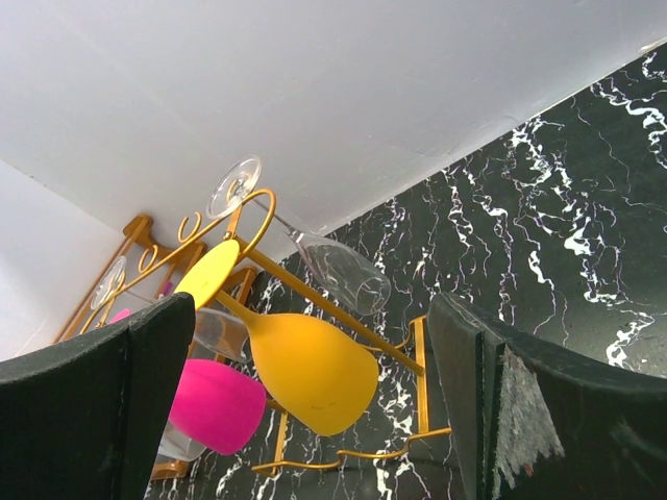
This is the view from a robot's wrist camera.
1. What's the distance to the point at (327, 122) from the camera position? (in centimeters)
75.9 centimeters
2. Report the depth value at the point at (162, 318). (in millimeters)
119 millimeters
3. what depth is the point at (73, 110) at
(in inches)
31.4 inches
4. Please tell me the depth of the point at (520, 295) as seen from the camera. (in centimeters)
50.3 centimeters
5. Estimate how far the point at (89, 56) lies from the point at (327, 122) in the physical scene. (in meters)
0.437 meters
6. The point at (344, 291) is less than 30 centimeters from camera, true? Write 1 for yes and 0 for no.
0
